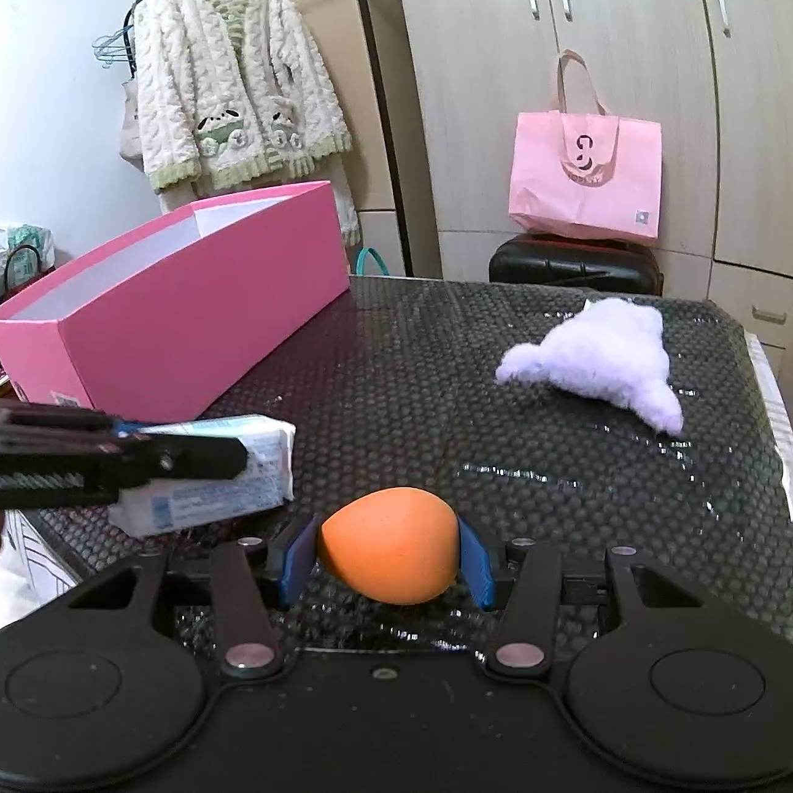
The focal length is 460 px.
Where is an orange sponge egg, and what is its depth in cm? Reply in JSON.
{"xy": [391, 545], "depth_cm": 12.0}
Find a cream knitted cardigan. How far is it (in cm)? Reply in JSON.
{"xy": [231, 100], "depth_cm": 83.6}
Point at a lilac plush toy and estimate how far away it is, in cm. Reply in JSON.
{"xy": [606, 364], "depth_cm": 22.5}
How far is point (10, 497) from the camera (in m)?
0.091
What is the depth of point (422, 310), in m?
0.377
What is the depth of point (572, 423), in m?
0.236
